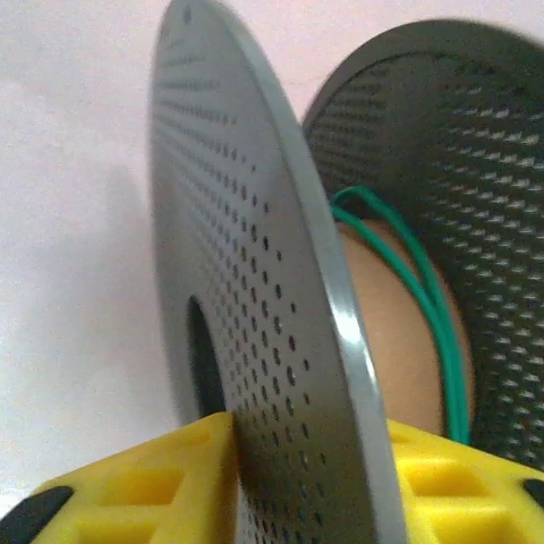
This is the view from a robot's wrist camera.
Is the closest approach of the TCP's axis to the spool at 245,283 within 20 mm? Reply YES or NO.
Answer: NO
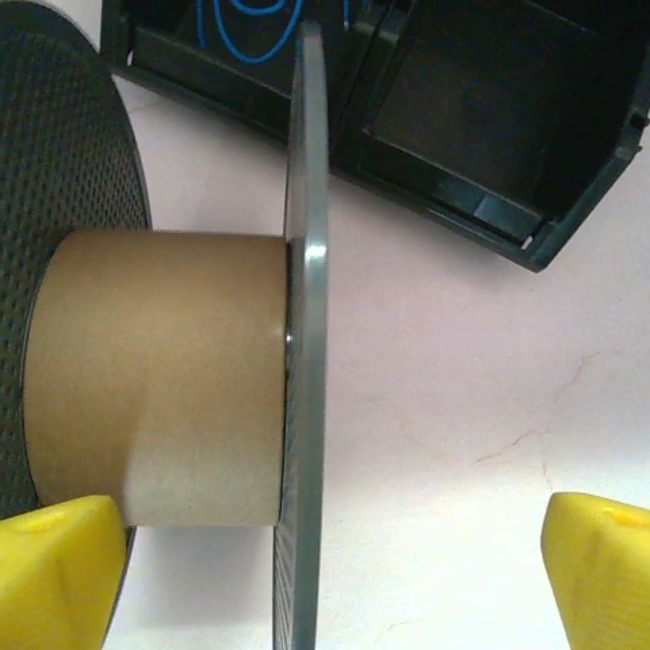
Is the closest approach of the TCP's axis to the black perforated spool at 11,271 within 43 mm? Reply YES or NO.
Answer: NO
